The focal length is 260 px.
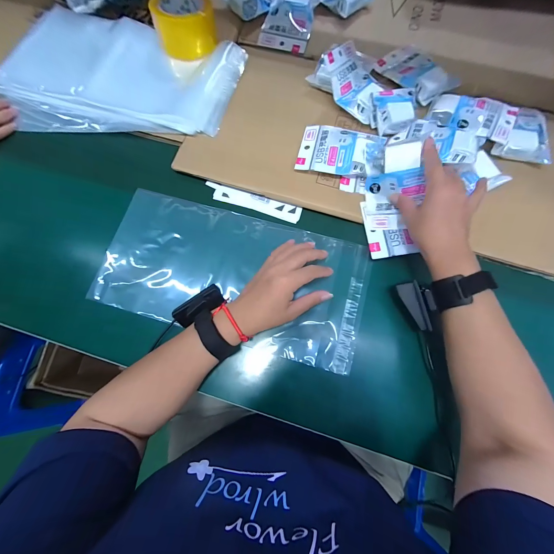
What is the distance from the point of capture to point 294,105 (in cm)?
55.4

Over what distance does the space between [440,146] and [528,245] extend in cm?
22.7

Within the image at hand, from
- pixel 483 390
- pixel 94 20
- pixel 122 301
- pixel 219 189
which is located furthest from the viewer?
pixel 94 20

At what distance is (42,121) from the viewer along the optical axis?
0.46 m

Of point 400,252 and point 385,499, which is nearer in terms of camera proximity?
point 385,499

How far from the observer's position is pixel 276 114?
0.56 m

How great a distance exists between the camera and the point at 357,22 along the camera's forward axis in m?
0.53

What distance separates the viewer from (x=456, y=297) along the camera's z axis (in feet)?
0.97

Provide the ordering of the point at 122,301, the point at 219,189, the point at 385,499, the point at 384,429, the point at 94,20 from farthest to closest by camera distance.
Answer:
1. the point at 94,20
2. the point at 219,189
3. the point at 122,301
4. the point at 384,429
5. the point at 385,499

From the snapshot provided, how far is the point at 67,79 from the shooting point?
1.517ft

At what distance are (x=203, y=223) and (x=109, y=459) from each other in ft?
1.06

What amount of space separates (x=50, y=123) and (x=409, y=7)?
0.75 metres

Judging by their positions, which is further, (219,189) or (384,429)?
(219,189)

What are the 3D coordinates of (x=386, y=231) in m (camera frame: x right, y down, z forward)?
(0.167, -0.070, 0.393)

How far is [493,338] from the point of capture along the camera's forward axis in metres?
0.28

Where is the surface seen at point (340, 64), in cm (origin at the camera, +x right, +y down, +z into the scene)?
(10.6, -35.8, 43.5)

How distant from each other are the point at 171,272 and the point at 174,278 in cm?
1.1

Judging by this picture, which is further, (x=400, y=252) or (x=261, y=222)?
(x=261, y=222)

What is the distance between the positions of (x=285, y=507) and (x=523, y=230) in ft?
1.78

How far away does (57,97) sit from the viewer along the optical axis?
1.510ft

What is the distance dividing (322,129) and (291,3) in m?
0.30

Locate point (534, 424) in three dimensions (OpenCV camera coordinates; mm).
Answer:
(240, 138, 241)

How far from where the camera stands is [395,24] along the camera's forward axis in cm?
53.0
